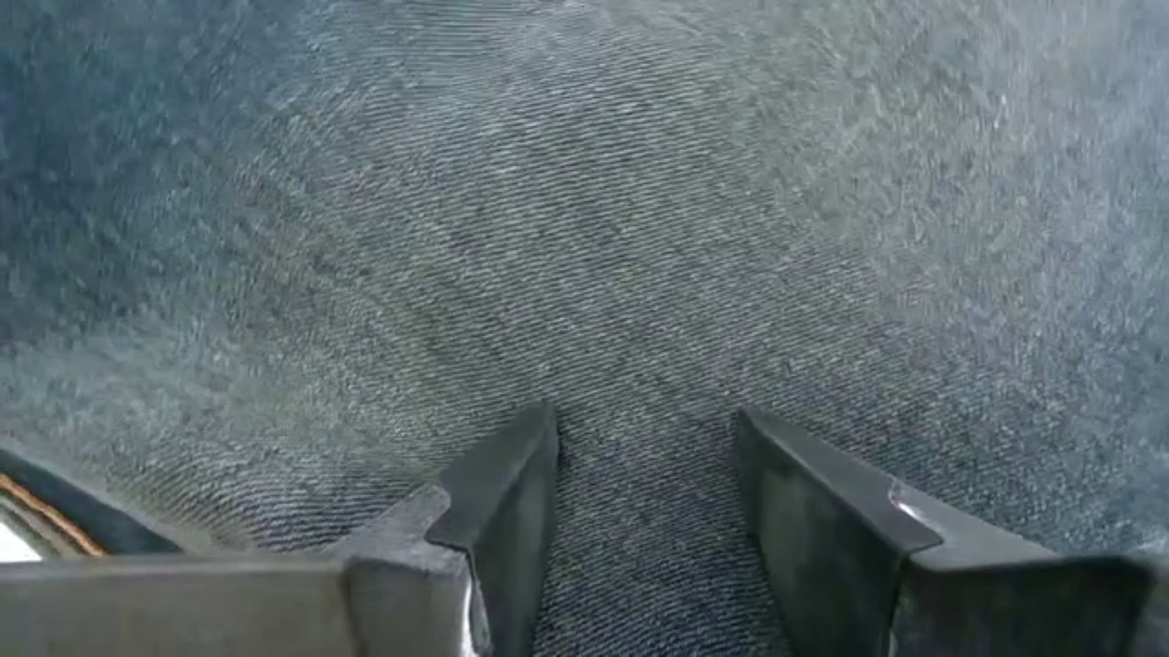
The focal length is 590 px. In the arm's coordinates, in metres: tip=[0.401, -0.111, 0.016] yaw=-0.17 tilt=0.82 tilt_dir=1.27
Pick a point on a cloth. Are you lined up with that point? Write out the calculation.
Cloth: pixel (638, 274)
Spot straight below the gripper: (642, 437)
Gap right in the image ≈ 0.000 m
Gap up in the image ≈ 0.032 m
Image right, in the arm's axes = (cos(yaw), sin(yaw)) = (cos(-0.17), sin(-0.17)) = (0.986, -0.169)
Image up, in the arm's axes = (-sin(yaw), cos(yaw)) = (0.169, 0.986)
Move = gap right × image right + gap up × image up = 0.000 × (0.986, -0.169) + 0.032 × (0.169, 0.986) = (0.005, 0.032) m
Target = tip + move = (0.401, -0.111) + (0.005, 0.032) = (0.406, -0.079) m
Length of the move = √(0.005² + 0.032²) = 0.032 m
Lined up (within 0.02 m)? 0.032 ≥ 0.02, so no
